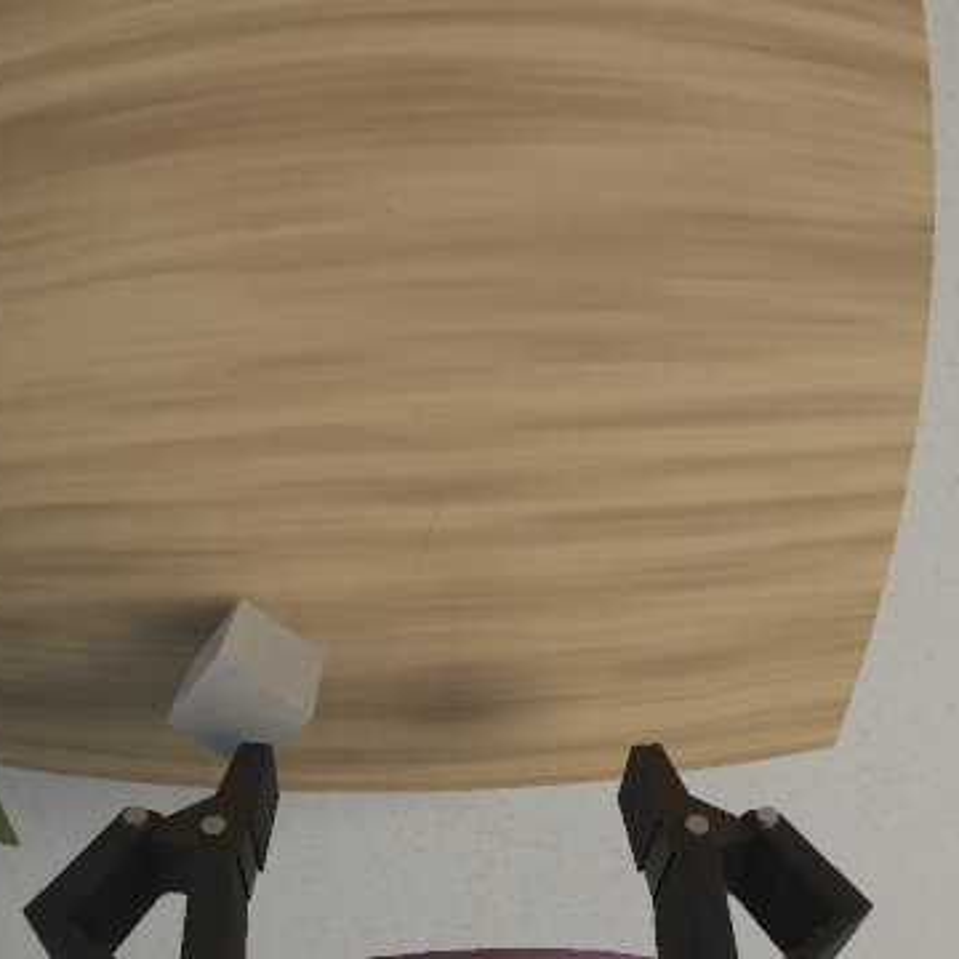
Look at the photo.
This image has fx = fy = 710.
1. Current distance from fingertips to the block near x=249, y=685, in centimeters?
4.7 cm.
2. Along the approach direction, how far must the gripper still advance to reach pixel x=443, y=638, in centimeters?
3.0 cm.
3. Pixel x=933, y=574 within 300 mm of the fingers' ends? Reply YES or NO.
YES.
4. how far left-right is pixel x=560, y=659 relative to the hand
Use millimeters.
27 mm right.
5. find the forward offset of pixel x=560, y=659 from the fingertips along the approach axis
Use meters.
0.030 m.
